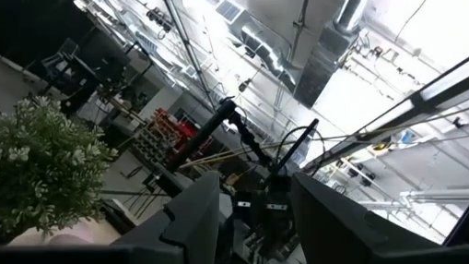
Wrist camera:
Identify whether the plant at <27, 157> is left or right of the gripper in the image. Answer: left
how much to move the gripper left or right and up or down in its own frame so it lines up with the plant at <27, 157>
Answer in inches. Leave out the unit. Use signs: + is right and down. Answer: -9.0, 3.1
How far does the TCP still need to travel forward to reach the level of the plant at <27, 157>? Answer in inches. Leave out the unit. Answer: 7.6
